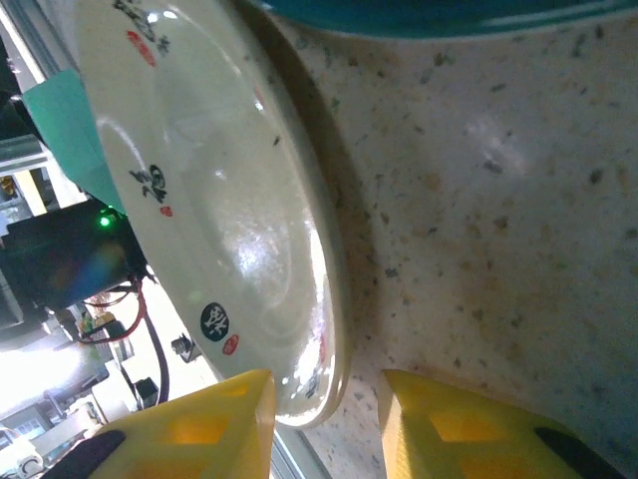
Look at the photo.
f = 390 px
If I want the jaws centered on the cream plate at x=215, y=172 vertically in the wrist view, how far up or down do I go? up: 0.036 m
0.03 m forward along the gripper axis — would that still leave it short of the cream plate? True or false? true
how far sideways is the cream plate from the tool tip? left: 0.037 m
